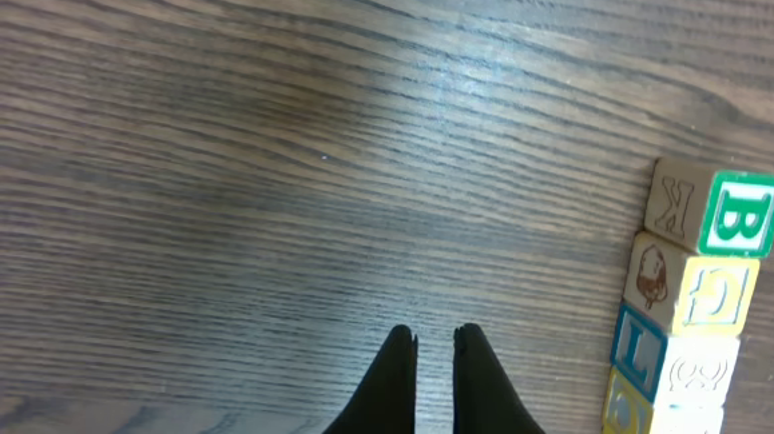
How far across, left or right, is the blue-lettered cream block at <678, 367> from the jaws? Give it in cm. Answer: For the blue-lettered cream block at <678, 367>: 9.2 cm right.
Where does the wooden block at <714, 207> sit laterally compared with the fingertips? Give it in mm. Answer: From here, 96 mm right.
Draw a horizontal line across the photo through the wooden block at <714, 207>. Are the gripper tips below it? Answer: Yes.
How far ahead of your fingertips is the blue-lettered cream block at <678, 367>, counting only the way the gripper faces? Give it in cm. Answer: Close to 4.3 cm.
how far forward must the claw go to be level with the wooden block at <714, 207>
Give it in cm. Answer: Estimated 5.8 cm.
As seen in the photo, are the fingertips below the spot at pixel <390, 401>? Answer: No.
